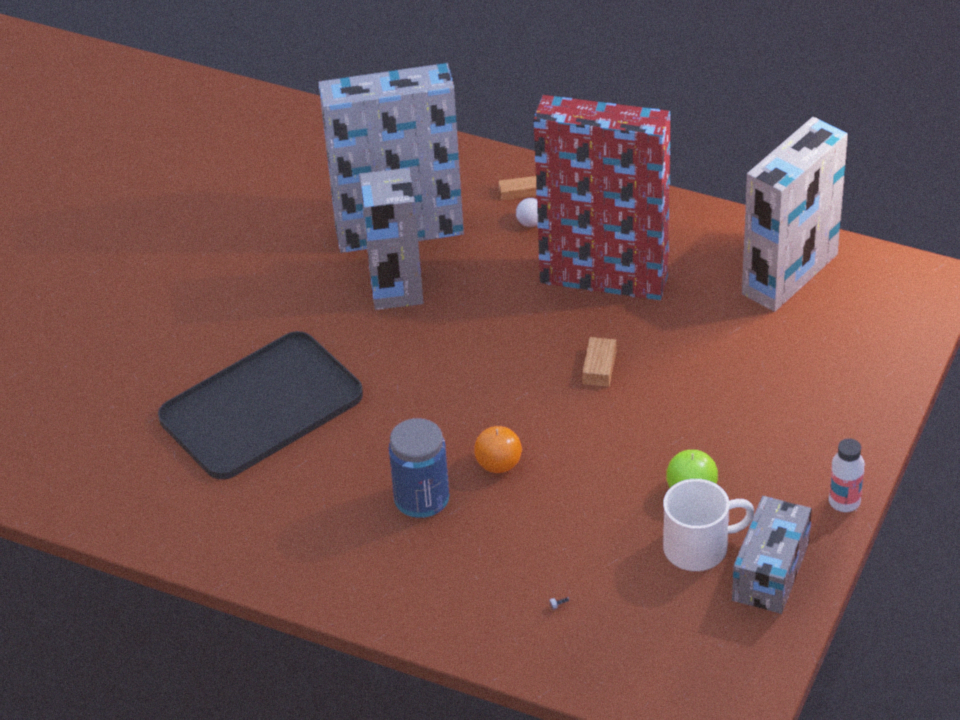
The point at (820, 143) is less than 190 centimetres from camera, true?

no

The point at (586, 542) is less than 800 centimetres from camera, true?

yes

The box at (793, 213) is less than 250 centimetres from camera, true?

no

